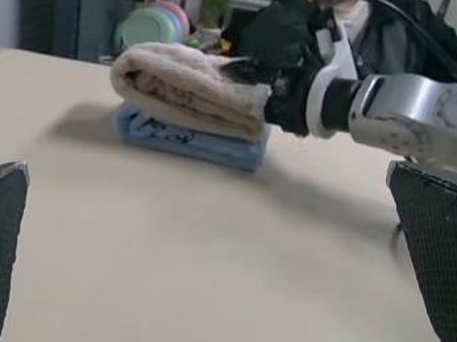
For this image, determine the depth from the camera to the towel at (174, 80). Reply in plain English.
Somewhere near 18.8 in.
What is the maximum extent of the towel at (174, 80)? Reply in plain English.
I'd guess 5.6 in.
